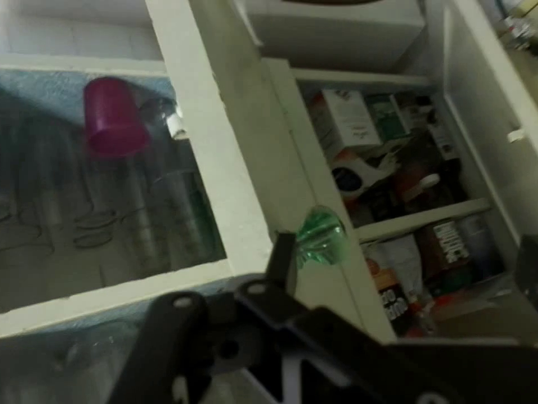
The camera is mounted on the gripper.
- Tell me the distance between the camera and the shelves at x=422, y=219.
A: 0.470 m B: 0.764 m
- B
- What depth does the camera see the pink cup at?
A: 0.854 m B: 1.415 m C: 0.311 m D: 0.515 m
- D
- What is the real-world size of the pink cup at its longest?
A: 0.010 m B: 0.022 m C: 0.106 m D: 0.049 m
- C
